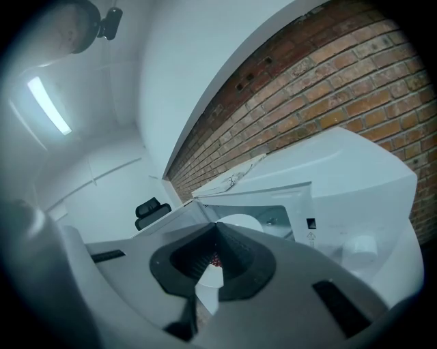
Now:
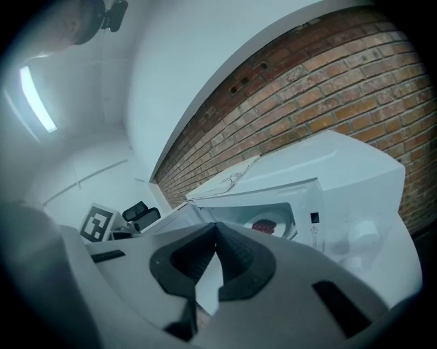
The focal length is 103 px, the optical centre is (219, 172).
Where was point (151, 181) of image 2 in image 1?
[164, 178]
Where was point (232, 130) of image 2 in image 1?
[240, 128]
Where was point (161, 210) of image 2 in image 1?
[173, 206]
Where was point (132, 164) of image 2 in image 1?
[146, 162]
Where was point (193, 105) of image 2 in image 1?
[200, 104]
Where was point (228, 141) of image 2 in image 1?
[236, 139]
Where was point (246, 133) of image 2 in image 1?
[254, 131]
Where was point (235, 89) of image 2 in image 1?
[241, 86]
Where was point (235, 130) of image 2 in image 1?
[242, 128]
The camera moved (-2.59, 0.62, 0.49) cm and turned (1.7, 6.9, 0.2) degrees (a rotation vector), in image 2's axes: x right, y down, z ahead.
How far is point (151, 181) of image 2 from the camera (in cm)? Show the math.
Same point in image 1: (164, 178)
Lens distortion: too large to triangulate
Depth by eye ≈ 205.1 cm
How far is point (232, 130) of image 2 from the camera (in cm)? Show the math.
Same point in image 1: (240, 128)
Lens distortion: small
With the camera's turn undone = (240, 128) rotated by (-1.7, -6.9, -0.2) degrees = (227, 132)
Disparity in x = 227 − 232 = -5 px, too small to triangulate
Depth by eye ≈ 56.7 cm
